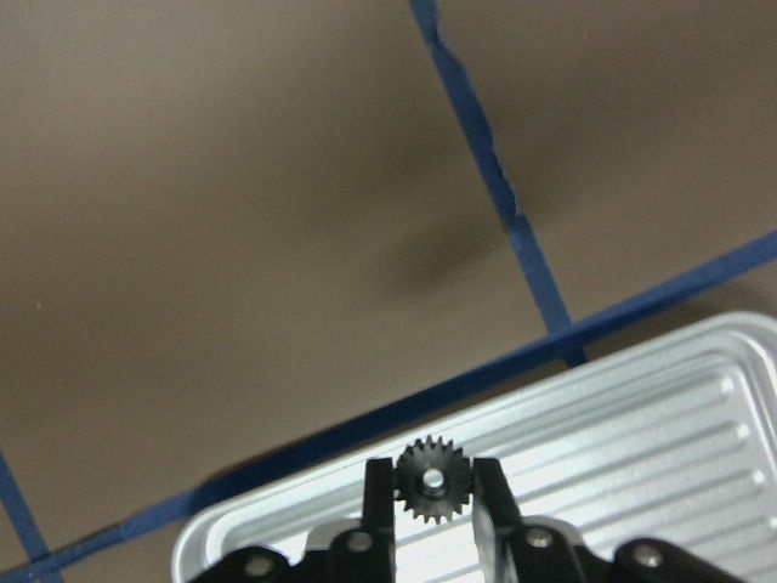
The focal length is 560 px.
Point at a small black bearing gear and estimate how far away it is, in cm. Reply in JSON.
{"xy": [432, 473], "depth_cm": 15.0}
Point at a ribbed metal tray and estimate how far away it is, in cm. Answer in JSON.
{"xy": [651, 440], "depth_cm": 23.6}
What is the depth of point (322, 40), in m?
0.239
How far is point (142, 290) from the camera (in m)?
0.251
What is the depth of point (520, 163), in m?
0.235
